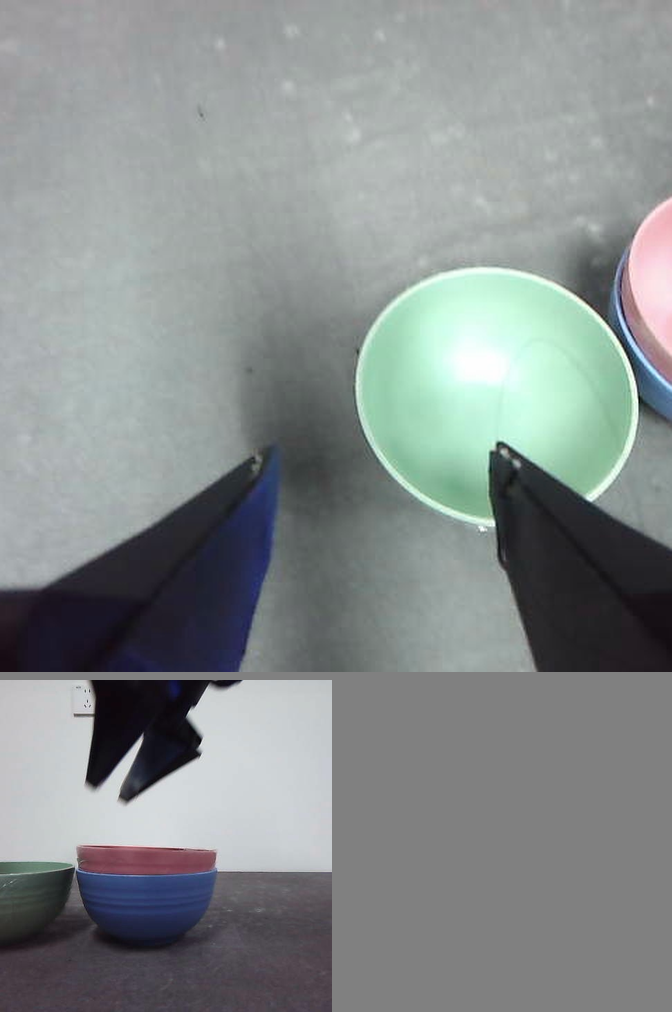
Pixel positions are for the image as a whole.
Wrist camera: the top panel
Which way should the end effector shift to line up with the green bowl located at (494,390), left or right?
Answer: Right
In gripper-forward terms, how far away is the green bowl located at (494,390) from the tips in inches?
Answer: About 10.2 inches
